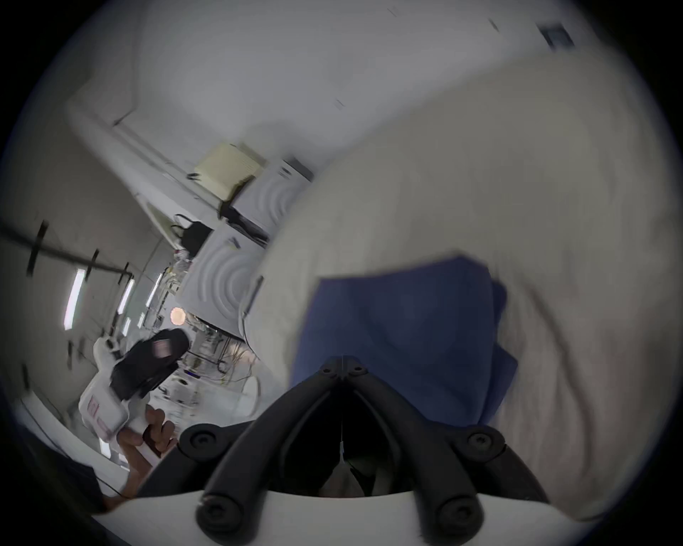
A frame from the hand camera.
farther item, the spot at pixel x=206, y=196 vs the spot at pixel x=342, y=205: The spot at pixel x=206, y=196.
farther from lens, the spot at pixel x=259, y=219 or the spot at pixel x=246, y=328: The spot at pixel x=259, y=219.
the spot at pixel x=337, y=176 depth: 72 cm.
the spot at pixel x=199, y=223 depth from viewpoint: 109 cm.
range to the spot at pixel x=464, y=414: 10 cm.
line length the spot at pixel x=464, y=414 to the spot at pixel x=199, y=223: 148 cm.
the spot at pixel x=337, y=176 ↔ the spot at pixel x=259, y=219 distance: 68 cm.
